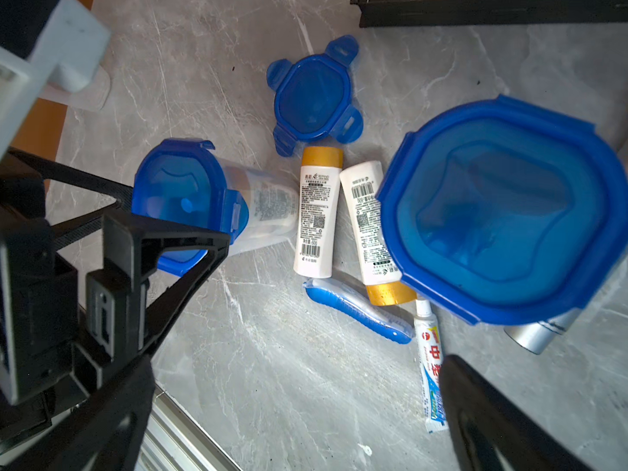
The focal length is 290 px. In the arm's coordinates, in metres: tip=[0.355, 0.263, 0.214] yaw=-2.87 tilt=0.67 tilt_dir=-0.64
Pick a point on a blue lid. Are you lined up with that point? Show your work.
Blue lid: at (505, 195)
Where the gripper would land if lowered straight down: (384, 278)
Offset right in the picture ≈ 0.067 m
Offset up in the picture ≈ 0.056 m
Picture right, in the arm's axes = (cos(yaw), sin(yaw)) = (cos(-2.87), sin(-2.87)) = (-0.963, -0.268)
Picture up, in the arm's axes = (-sin(yaw), cos(yaw)) = (0.268, -0.963)
Move = offset right · picture right + offset up · picture up = 0.067 · (-0.963, -0.268) + 0.056 · (0.268, -0.963) = (-0.050, -0.072) m
New position = tip + move = (0.355, 0.263) + (-0.050, -0.072) = (0.305, 0.191) m
Distance to move = √((-0.050)² + (-0.072)²) = 0.088 m
Lined up (within 0.02 m)? 0.088 ≥ 0.02, so no
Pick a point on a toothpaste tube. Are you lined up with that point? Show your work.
Toothpaste tube: at (430, 352)
Where the gripper would land if lowered straight down: (384, 278)
Offset right in the picture ≈ 0.035 m
Offset up in the picture ≈ -0.056 m
Picture right, in the arm's axes = (cos(yaw), sin(yaw)) = (cos(-2.87), sin(-2.87)) = (-0.963, -0.268)
Picture up, in the arm's axes = (-sin(yaw), cos(yaw)) = (0.268, -0.963)
Move = offset right · picture right + offset up · picture up = 0.035 · (-0.963, -0.268) + (-0.056) · (0.268, -0.963) = (-0.049, 0.045) m
New position = tip + move = (0.355, 0.263) + (-0.049, 0.045) = (0.306, 0.308) m
Distance to move = √((-0.049)² + 0.045²) = 0.067 m
Lined up (within 0.02 m)? 0.067 ≥ 0.02, so no
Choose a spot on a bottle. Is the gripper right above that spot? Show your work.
Bottle: at (320, 159)
Where the gripper would land if lowered straight down: (384, 278)
Offset right in the picture ≈ -0.060 m
Offset up in the picture ≈ 0.102 m
Picture right, in the arm's axes = (cos(yaw), sin(yaw)) = (cos(-2.87), sin(-2.87)) = (-0.963, -0.268)
Picture up, in the arm's axes = (-sin(yaw), cos(yaw)) = (0.268, -0.963)
Move = offset right · picture right + offset up · picture up = -0.060 · (-0.963, -0.268) + 0.102 · (0.268, -0.963) = (0.085, -0.082) m
New position = tip + move = (0.355, 0.263) + (0.085, -0.082) = (0.440, 0.181) m
Distance to move = √(0.085² + (-0.082)²) = 0.118 m
Lined up (within 0.02 m)? 0.118 ≥ 0.02, so no
